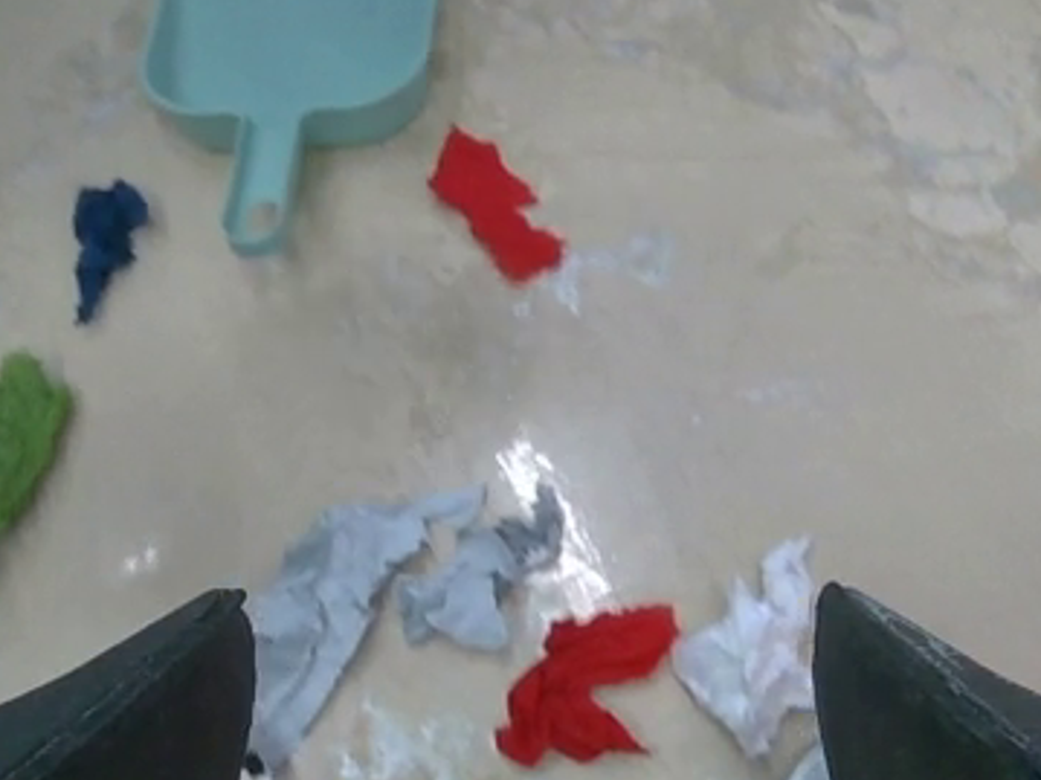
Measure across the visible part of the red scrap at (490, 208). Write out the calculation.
Physical size ≈ 3.3 cm
Edge pixels: (470, 226), (523, 181)
Apparent size = sqrt((523 - 470)^2 + (226 - 181)^2) = 70 px
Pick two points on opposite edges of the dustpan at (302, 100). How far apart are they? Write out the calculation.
Physical size ≈ 12.9 cm
Edge pixels: (152, 100), (421, 100)
Apparent size = 421 - 152 = 269 px
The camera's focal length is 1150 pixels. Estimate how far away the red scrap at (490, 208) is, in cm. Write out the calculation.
Distance from the camera = focal length * physical size / apparent size = 1150 * 3.3 / 70 = 54.2 cm
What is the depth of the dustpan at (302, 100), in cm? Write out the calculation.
Distance from the camera = focal length * physical size / apparent size = 1150 * 12.9 / 269 = 55.1 cm
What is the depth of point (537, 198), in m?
0.519
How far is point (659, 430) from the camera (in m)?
0.476
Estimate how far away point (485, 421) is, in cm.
48.4
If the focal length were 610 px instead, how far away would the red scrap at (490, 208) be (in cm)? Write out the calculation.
Distance from the camera = focal length * physical size / apparent size = 610 * 3.3 / 70 = 28.8 cm
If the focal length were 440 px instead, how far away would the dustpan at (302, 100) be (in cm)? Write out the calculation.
Distance from the camera = focal length * physical size / apparent size = 440 * 12.9 / 269 = 21.1 cm
